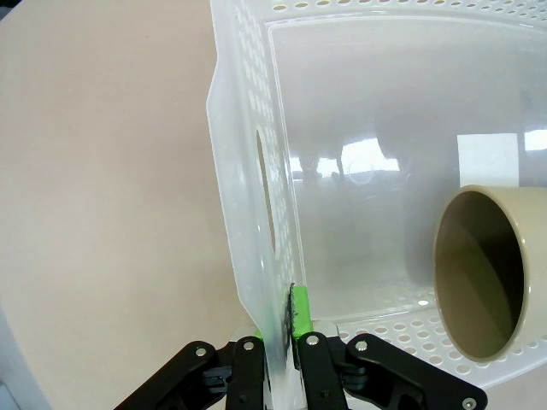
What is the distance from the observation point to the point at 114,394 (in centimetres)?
27.1

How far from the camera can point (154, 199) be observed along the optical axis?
0.213m

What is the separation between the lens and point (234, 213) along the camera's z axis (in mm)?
97

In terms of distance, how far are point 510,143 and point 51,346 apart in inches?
19.56

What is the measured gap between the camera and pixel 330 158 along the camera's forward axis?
18.6 cm

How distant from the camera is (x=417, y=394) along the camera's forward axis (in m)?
0.071

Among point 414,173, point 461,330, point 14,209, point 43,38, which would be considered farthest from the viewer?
point 14,209

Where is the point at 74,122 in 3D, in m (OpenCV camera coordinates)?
(-0.167, -0.073, 0.216)

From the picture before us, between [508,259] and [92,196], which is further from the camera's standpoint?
[92,196]

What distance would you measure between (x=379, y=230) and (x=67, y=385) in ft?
1.358

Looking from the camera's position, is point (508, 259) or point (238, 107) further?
point (508, 259)

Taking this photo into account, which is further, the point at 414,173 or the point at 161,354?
the point at 161,354

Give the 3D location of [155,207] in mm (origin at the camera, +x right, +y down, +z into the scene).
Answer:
(-86, -1, 214)

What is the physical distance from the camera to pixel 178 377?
0.081 meters

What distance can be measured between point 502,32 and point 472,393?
0.225 m

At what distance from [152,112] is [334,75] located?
126 millimetres

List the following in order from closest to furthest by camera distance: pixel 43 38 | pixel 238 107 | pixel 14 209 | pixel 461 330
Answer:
pixel 238 107 → pixel 461 330 → pixel 43 38 → pixel 14 209

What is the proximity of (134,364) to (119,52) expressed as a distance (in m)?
0.277

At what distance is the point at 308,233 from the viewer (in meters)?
0.197

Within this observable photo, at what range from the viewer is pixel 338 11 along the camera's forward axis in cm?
16.3

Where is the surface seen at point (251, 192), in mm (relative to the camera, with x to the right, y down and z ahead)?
(-7, -5, 100)

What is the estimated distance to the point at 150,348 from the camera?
0.243 m

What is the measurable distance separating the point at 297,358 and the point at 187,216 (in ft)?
0.453
